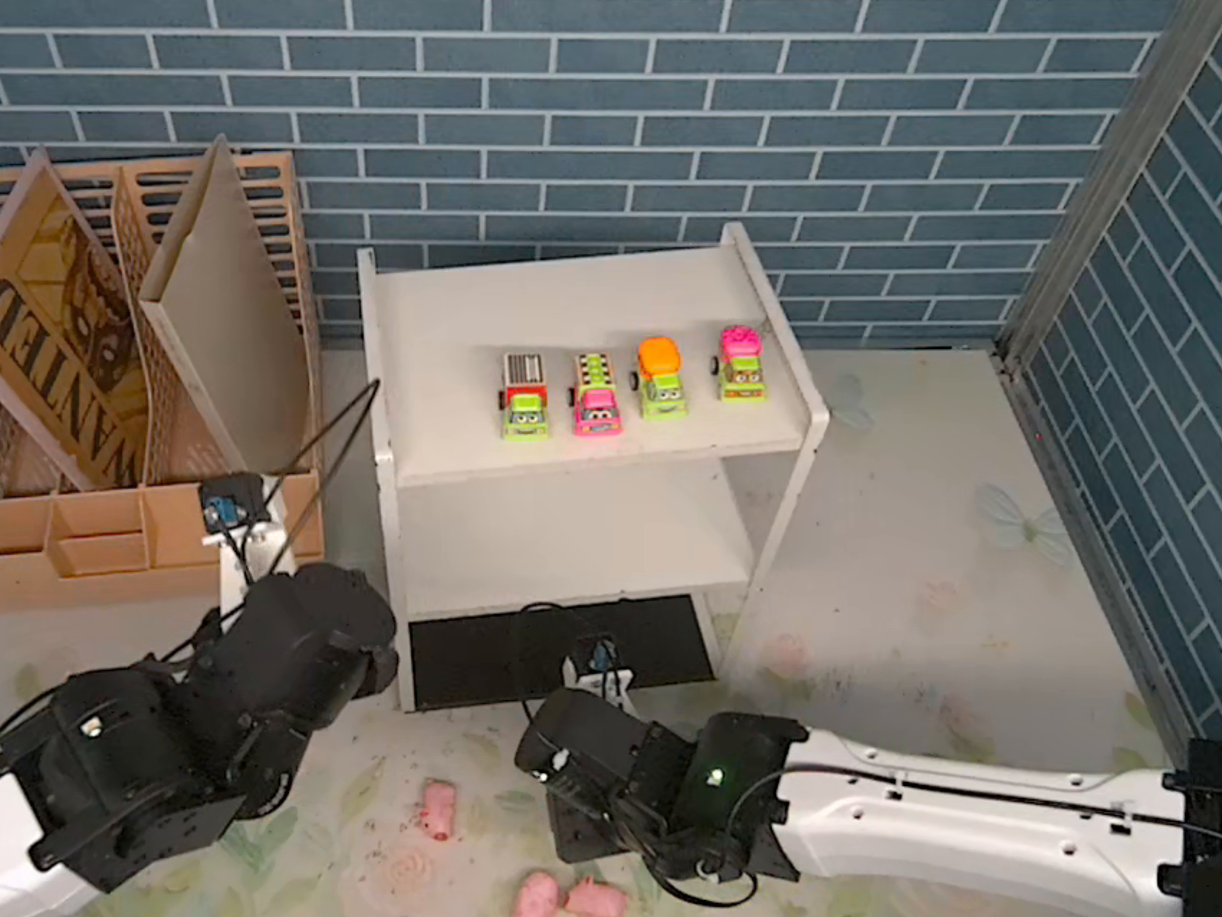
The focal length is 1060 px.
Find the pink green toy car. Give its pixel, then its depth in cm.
(738, 361), 70.7 cm
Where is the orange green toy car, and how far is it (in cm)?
(656, 378), 69.7 cm
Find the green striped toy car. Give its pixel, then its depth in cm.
(598, 413), 68.4 cm
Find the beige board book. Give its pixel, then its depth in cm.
(216, 292), 97.8 cm
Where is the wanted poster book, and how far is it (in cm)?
(43, 305), 94.5 cm
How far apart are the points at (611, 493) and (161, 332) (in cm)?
39.5
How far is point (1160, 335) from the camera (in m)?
1.03
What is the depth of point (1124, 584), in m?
1.09
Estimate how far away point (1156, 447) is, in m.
1.04
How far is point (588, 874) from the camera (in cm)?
84.3
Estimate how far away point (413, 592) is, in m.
0.81
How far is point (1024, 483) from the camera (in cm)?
113.0
